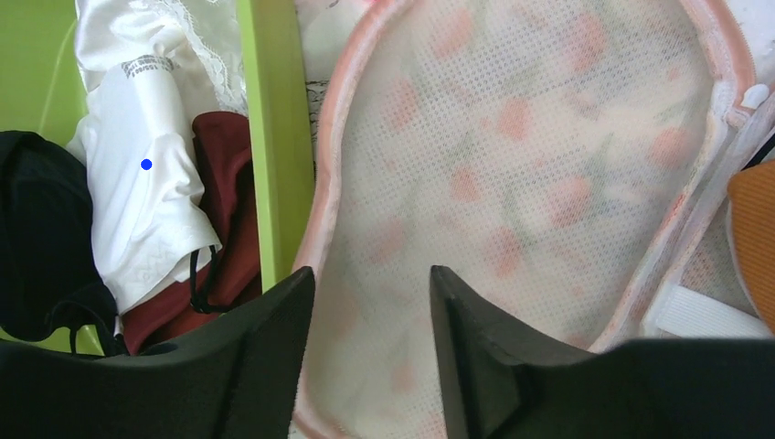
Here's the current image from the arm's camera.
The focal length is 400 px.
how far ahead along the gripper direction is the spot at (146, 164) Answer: 83 millimetres
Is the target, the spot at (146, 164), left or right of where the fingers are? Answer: left
